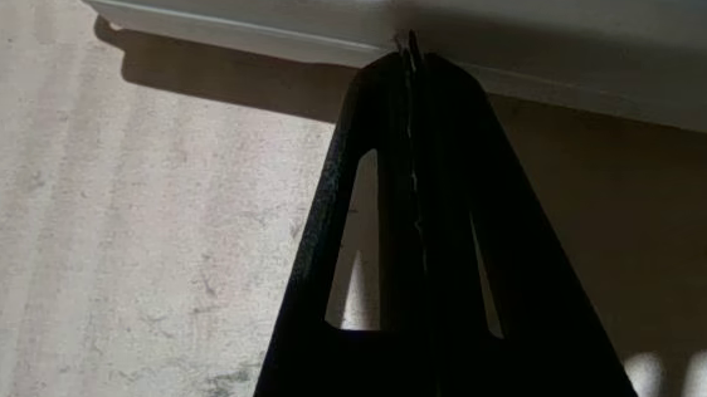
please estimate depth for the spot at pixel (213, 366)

Roughly 0.142 metres.

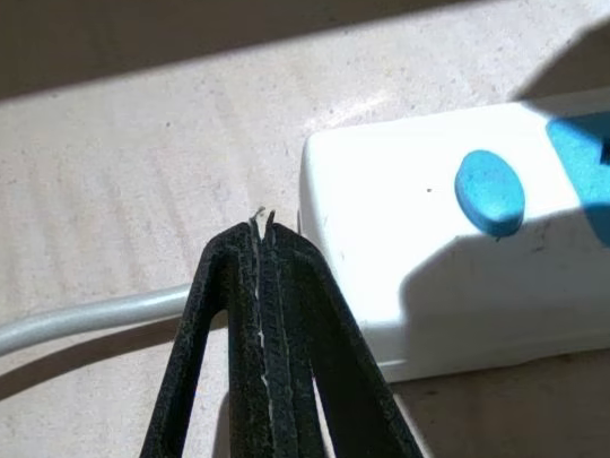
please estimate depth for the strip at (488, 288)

Roughly 0.138 metres.

